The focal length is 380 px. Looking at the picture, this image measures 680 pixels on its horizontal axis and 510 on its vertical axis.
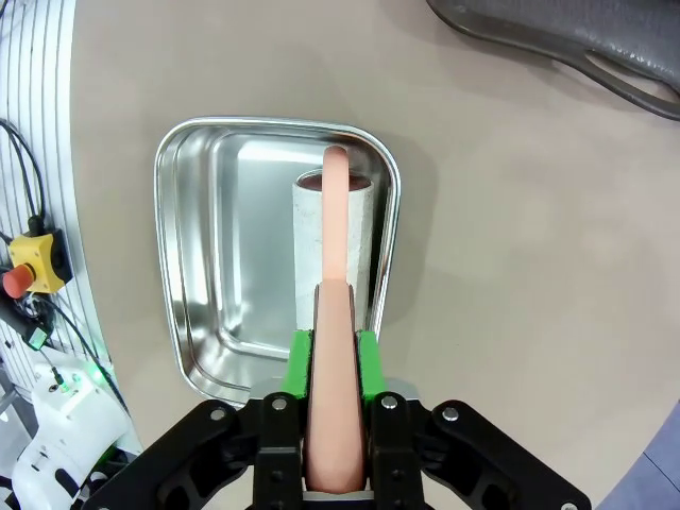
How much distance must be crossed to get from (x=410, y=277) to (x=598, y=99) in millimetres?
175

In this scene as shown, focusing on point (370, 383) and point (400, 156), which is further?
point (400, 156)

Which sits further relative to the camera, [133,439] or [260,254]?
[133,439]

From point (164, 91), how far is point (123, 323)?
199mm

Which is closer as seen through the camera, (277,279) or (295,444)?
(295,444)

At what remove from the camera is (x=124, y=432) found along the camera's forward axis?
0.573 meters

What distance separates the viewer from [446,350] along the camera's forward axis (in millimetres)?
273

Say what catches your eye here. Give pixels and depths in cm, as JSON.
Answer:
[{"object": "tray", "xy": [595, 43], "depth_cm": 17.2}, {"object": "white roller", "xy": [308, 234], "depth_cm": 18.9}, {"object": "pan", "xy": [213, 234], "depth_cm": 24.8}]

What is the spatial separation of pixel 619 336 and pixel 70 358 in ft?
2.451

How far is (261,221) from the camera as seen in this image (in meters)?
0.248

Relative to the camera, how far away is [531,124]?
0.671ft

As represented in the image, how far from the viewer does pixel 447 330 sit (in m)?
0.266

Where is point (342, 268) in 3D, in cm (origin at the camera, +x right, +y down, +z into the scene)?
(0.0, 0.3, 16.3)

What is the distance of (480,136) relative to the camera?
212 mm

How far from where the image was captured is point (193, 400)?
1.063 ft

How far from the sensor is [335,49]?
20.1 cm

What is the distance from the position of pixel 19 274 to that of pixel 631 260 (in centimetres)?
65.4

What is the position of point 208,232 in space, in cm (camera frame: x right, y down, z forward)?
(-8.9, -1.9, 24.5)
